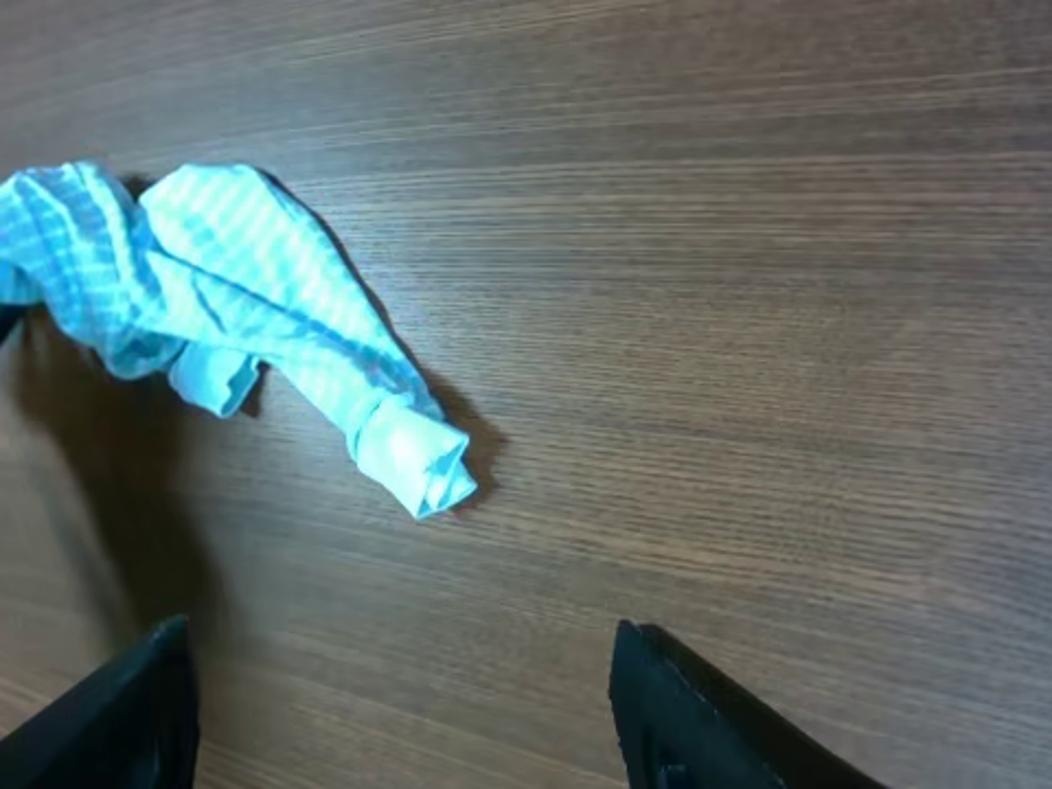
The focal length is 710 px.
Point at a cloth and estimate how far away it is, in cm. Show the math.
Position in the image: (193, 277)
Edge pixels: (183, 395), (276, 186)
Size in the image = √((276 − 183)² + (395 − 186)²) = 229 px
True size ≈ 10.9 cm
Distance = focal length × true size ÷ size in the image = 710 × 10.9 ÷ 229 = 33.8 cm
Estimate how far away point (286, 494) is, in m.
0.334
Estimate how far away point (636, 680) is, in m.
0.087
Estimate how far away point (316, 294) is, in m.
0.317
